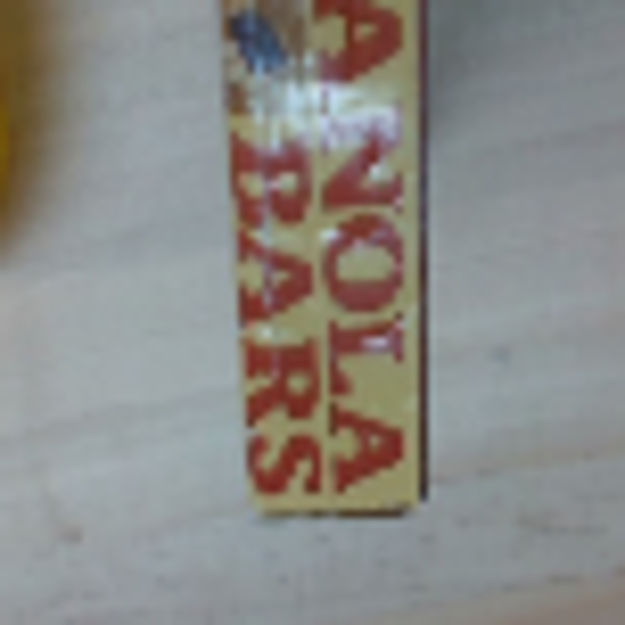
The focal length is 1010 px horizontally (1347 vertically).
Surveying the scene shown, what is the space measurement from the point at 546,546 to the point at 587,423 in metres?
0.04

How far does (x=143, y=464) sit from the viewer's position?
1.140 ft

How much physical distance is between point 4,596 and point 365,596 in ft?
0.43

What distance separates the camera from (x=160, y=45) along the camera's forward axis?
301 mm

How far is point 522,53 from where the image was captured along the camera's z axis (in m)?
0.30

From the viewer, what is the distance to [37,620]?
14.58 inches

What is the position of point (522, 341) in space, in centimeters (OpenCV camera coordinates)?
(6.8, 0.7, 32.7)

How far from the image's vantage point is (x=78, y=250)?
32.3cm

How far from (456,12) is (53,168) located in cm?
12.6

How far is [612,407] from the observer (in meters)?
0.33

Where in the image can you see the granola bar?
[324,168]

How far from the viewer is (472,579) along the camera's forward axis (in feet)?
1.17

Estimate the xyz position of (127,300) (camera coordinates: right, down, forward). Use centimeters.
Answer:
(-5.9, -0.3, 32.8)

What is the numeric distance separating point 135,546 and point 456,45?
0.559 feet

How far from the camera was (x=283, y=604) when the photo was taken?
36.5 centimetres
